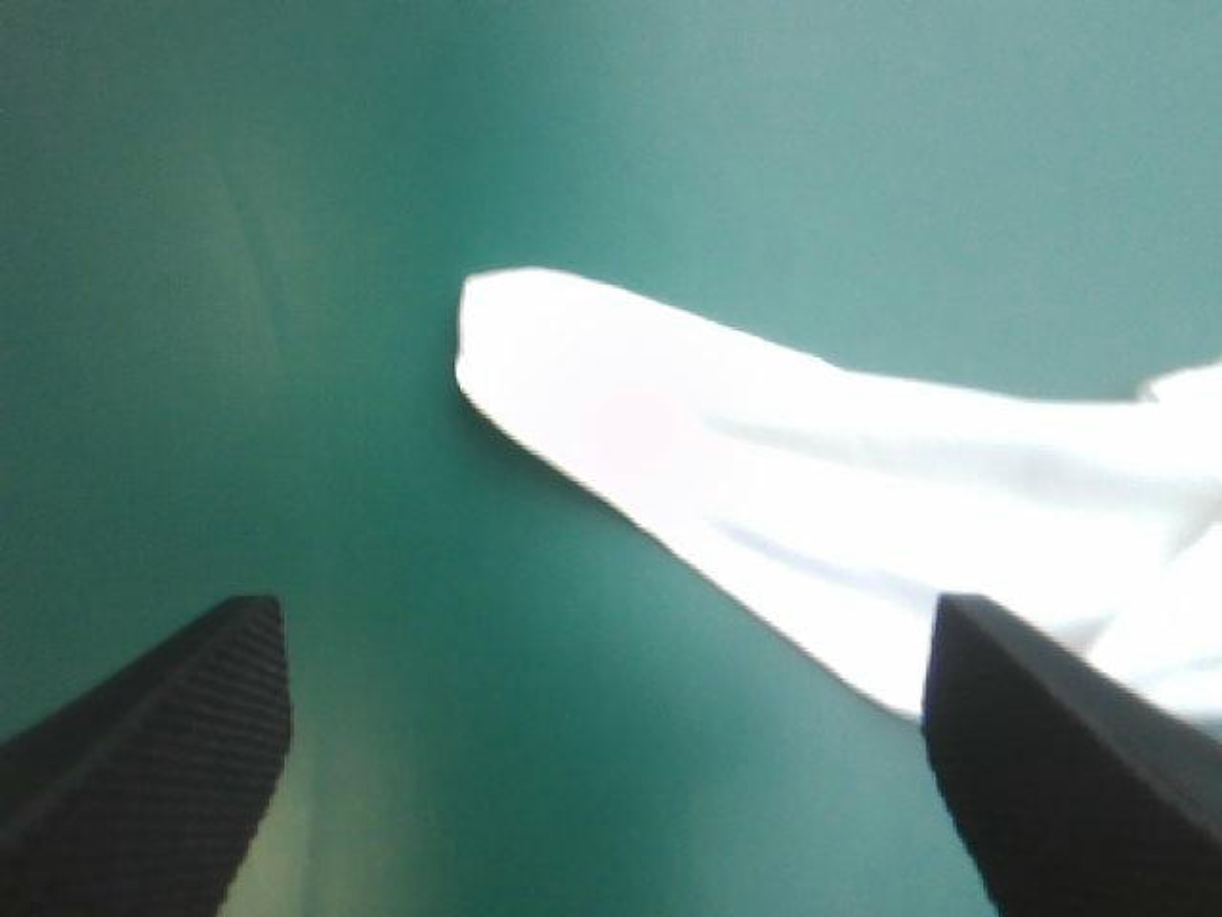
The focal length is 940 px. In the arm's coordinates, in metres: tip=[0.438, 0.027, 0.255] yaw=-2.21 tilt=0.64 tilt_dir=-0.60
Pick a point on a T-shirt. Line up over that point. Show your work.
T-shirt: pixel (764, 480)
Where the gripper would land: (632, 673)
Gap right in the image ≈ 0.045 m
Gap up in the image ≈ 0.058 m
Image right, in the arm's axes = (cos(yaw), sin(yaw)) = (cos(-2.21), sin(-2.21)) = (-0.597, -0.803)
Image up, in the arm's axes = (-sin(yaw), cos(yaw)) = (0.803, -0.597)
Move = gap right × image right + gap up × image up = 0.045 × (-0.597, -0.803) + 0.058 × (0.803, -0.597) = (0.020, -0.071) m
Target = tip + move = (0.438, 0.027) + (0.020, -0.071) = (0.458, -0.044) m
Distance to move = √(0.020² + (-0.071)²) = 0.074 m
Lined up to begin with (within 0.02 m)? 0.074 ≥ 0.02, so no
